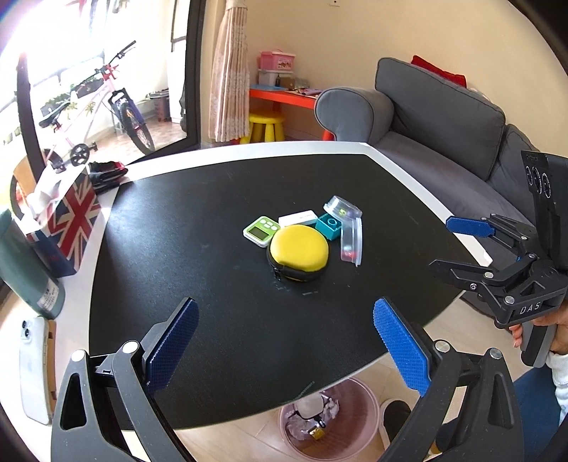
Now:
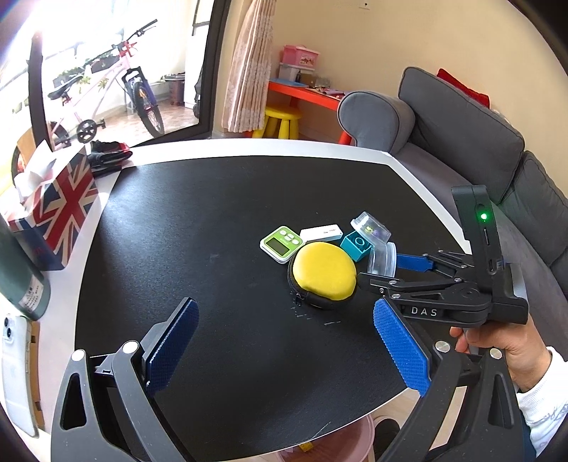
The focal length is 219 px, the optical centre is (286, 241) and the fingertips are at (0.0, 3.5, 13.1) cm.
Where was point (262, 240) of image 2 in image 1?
[245, 229]
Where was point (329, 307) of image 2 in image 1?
[305, 279]
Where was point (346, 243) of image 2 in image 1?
[319, 224]
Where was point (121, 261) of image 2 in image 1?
[126, 259]
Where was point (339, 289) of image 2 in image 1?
[311, 261]
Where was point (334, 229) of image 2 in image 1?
[309, 214]
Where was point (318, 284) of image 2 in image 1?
[292, 258]
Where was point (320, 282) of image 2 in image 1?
[294, 257]
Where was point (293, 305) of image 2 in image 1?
[274, 280]
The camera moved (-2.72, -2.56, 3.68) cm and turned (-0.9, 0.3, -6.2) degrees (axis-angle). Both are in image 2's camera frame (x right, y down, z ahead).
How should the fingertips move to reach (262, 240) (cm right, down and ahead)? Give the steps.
Same point in image 1: (245, 229)
Lens distortion: small
Corrected for the turn = (245, 229) rotated by (0.9, -0.3, 6.2) degrees = (245, 221)
Shift in y = 221 − 240 = -19 px
Pixels from centre = 221 − 241 = -20 px
Depth = (focal length × move down − pixels from centre × move ahead) / shift = (219 × (-2.56) − (-20) × 3.68) / (-19) = (-560.64 − (-73.6)) / (-19) = -487.04 / (-19) = 25.6 cm
Right of the camera = (x − centre x) × depth / focal length = (262 − 286) × 25.6 / 219 = -2.8 cm
Down from the camera = (y − centre y) × depth / focal length = (240 − 241) × 25.6 / 219 = -0.1 cm
From the fingertips = (right, down, depth) − fingertips = (-2.8, -0.1, 25.6) − (0.0, 3.5, 13.1) = (-2.8, -3.6, 12.5) cm
If I closed now, would that point be between the fingertips? no
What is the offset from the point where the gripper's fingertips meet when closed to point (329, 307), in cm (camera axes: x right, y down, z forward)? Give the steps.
Same point in image 1: (305, 279)
Lens distortion: too large to triangulate
Depth by eye ≈ 20.5 cm
Right of the camera ≈ 4.2 cm
Down from the camera ≈ 6.5 cm
From the fingertips = (right, down, depth) − fingertips = (4.2, 6.5, 20.5) − (0.0, 3.5, 13.1) = (4.2, 3.0, 7.4) cm
If I closed now, would that point be between the fingertips? no
